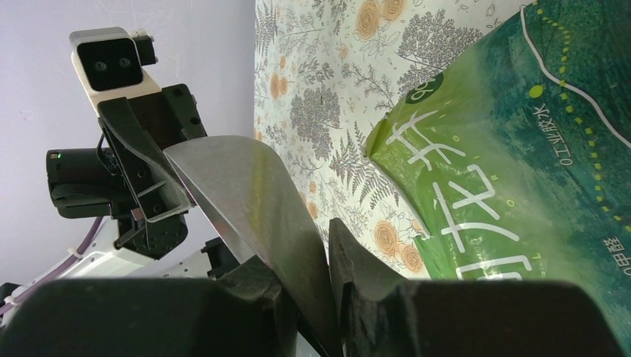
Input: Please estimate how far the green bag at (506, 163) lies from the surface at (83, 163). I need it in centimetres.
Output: 34 cm
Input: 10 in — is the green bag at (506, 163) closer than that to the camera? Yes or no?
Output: Yes
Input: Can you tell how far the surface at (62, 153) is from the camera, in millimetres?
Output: 298 mm
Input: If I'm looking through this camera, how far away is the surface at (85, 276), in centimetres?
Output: 38 cm
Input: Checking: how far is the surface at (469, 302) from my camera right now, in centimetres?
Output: 3 cm
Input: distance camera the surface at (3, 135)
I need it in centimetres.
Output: 56 cm
